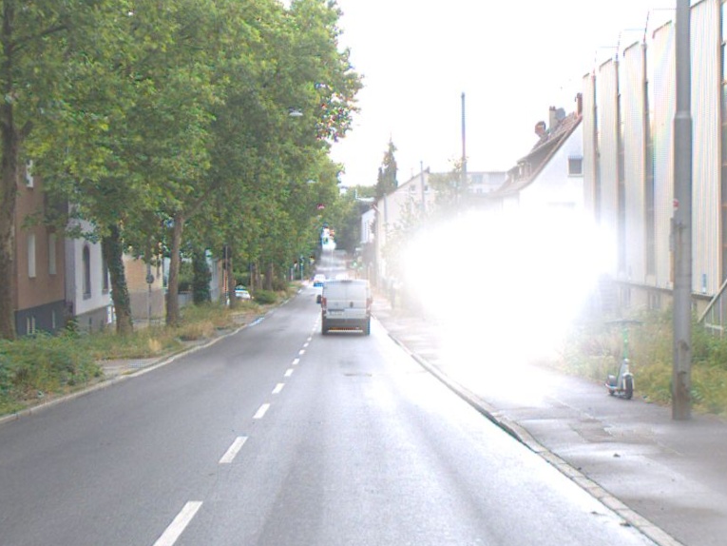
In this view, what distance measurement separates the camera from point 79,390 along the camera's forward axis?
2644 centimetres

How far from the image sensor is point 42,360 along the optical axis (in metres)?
25.6

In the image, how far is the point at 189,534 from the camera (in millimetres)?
10438

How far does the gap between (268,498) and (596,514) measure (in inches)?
106

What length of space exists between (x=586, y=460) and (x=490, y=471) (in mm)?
988

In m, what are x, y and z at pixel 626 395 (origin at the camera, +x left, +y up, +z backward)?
(-4.03, -1.78, -23.38)

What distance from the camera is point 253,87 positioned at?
178 ft

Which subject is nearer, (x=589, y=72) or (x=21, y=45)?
(x=21, y=45)

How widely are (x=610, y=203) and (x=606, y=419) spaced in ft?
159

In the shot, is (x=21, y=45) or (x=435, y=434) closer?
(x=435, y=434)

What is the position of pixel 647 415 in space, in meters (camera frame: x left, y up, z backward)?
(-3.61, -1.72, -19.38)

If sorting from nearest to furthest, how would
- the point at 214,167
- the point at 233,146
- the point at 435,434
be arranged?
the point at 435,434, the point at 214,167, the point at 233,146

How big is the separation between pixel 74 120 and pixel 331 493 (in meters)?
16.0

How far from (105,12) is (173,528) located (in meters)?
19.1

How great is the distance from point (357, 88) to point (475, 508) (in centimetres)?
6076

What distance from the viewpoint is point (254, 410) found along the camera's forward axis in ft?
73.8

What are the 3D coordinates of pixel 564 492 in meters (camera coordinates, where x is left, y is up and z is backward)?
(-1.70, -1.77, -12.96)

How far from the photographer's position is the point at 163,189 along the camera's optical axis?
47.6m

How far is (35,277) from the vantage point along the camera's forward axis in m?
57.4

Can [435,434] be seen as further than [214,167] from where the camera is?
No

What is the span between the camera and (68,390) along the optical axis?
2595 centimetres

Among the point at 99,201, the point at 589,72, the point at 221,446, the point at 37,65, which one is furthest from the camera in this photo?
the point at 589,72

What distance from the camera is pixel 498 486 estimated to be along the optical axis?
13172mm
